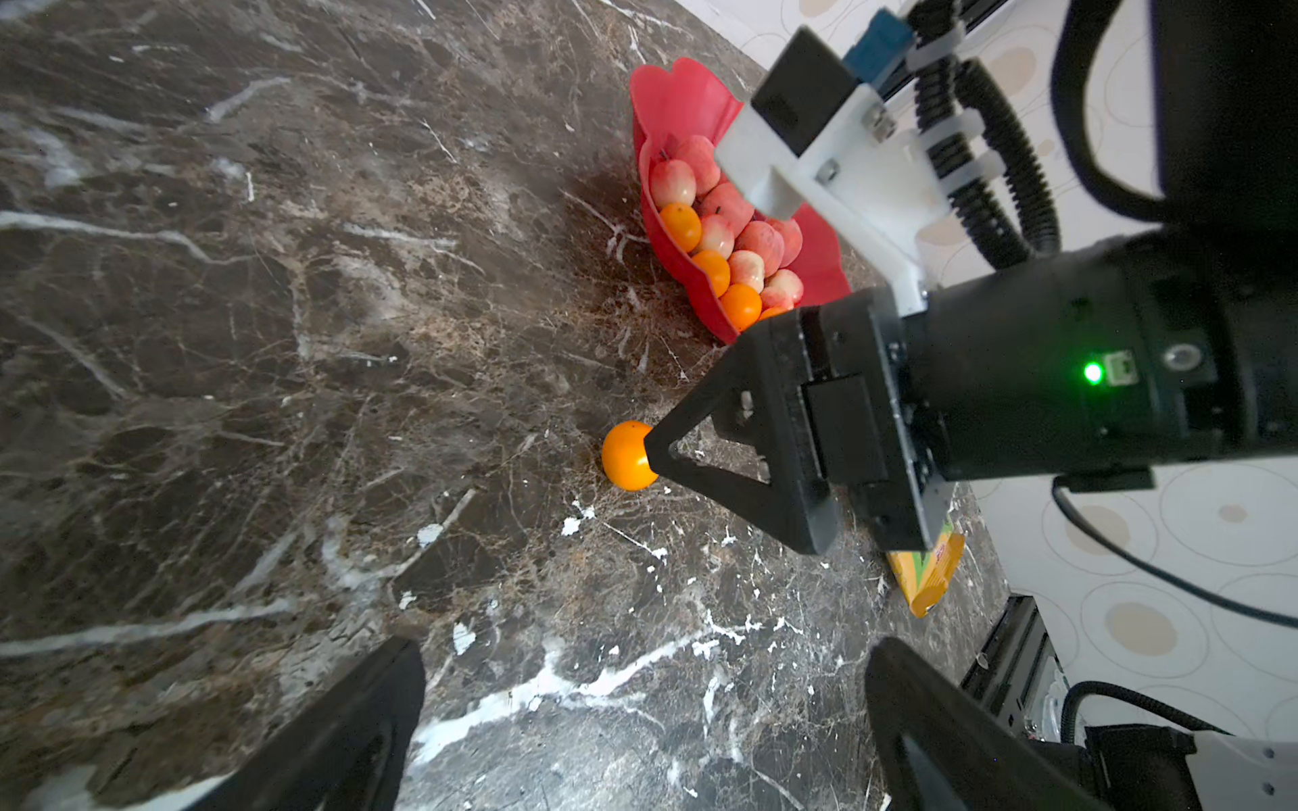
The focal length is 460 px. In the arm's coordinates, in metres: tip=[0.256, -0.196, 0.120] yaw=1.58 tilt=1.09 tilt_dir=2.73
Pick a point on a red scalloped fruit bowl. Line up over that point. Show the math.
Red scalloped fruit bowl: at (675, 90)
Spot straight below the gripper: (462, 659)
Error right in the picture: about 0.075 m
Error up in the picture: about 0.349 m
Picture right, in the arm's axes = (cos(yaw), sin(yaw)) = (cos(1.58), sin(1.58)) = (-0.009, 1.000)
Picture up, in the arm's axes = (-sin(yaw), cos(yaw)) = (-1.000, -0.009)
Move = error right * picture right + error up * picture up = 0.075 * (-0.009, 1.000) + 0.349 * (-1.000, -0.009) = (-0.350, 0.072) m
Goal = tip + move = (0.256, -0.196) + (-0.350, 0.072) = (-0.094, -0.124) m
Length of the move = sqrt((-0.350)^2 + 0.072^2) = 0.357 m
Already lined up (within 0.02 m)? 0.357 >= 0.02, so no
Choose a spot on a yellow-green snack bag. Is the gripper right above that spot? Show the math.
Yellow-green snack bag: at (927, 576)
Spot straight below the gripper: (462, 659)
Error right in the picture: about 0.392 m
Error up in the picture: about 0.058 m
Picture right, in the arm's axes = (cos(yaw), sin(yaw)) = (cos(1.58), sin(1.58)) = (-0.009, 1.000)
Picture up, in the arm's axes = (-sin(yaw), cos(yaw)) = (-1.000, -0.009)
Move = error right * picture right + error up * picture up = 0.392 * (-0.009, 1.000) + 0.058 * (-1.000, -0.009) = (-0.062, 0.391) m
Goal = tip + move = (0.256, -0.196) + (-0.062, 0.391) = (0.194, 0.195) m
Length of the move = sqrt((-0.062)^2 + 0.391^2) = 0.396 m
Lined up (within 0.02 m)? 0.396 >= 0.02, so no
